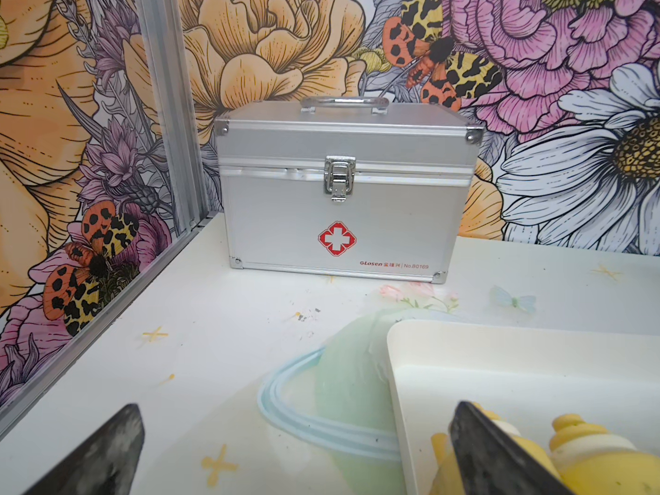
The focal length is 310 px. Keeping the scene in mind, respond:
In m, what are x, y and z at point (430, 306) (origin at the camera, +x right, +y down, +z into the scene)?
(0.102, 0.056, 0.336)

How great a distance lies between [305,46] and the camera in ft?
1.338

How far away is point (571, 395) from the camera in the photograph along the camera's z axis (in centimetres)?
26.0

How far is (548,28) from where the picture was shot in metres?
0.374

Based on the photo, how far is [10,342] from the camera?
0.261 meters

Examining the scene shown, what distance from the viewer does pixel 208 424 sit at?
0.706 feet

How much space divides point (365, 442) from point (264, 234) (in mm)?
211

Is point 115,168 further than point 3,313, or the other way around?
point 115,168

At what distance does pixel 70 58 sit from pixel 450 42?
41.9cm

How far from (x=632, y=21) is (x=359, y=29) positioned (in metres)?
0.287

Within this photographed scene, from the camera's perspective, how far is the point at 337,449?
0.209 metres

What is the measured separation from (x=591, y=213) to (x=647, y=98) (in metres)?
0.135

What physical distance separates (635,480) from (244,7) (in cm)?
50.9

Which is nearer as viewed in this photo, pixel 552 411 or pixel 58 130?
pixel 552 411

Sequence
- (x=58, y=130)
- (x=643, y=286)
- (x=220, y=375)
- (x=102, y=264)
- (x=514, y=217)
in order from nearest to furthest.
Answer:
(x=220, y=375), (x=58, y=130), (x=102, y=264), (x=643, y=286), (x=514, y=217)

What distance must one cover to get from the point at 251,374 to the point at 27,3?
1.169 feet

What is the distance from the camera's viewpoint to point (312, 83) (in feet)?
1.403

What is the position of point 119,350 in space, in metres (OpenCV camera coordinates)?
(-0.187, 0.085, 0.262)

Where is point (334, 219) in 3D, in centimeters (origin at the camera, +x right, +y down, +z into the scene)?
(0.3, -2.8, 33.1)

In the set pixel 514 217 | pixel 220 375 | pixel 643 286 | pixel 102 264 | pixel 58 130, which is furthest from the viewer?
pixel 514 217

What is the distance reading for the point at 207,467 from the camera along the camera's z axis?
19.3 cm

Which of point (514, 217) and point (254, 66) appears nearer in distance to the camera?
point (254, 66)

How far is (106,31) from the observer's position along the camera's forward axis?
0.331 metres
